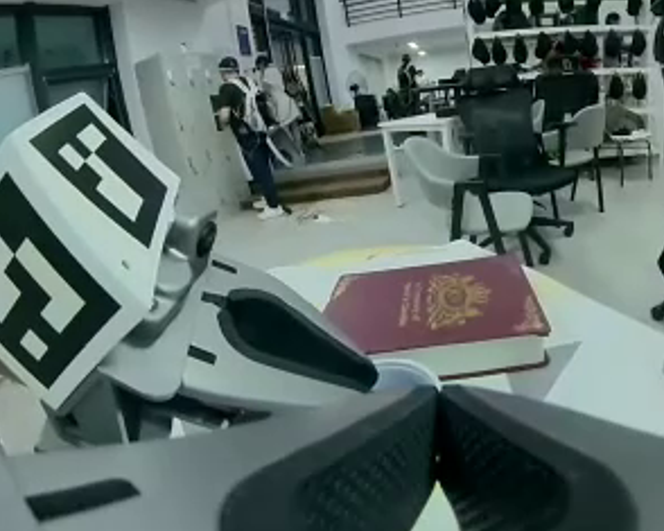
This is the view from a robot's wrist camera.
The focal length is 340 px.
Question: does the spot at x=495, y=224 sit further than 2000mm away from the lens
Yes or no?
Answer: No.

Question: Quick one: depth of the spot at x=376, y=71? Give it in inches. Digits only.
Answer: 162.0

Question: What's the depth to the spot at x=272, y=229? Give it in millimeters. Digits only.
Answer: 3276

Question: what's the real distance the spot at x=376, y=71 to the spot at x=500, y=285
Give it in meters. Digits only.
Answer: 4.616

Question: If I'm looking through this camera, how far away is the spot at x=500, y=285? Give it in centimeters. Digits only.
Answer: 31.4

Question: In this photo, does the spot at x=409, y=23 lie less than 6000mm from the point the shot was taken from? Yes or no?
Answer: Yes.

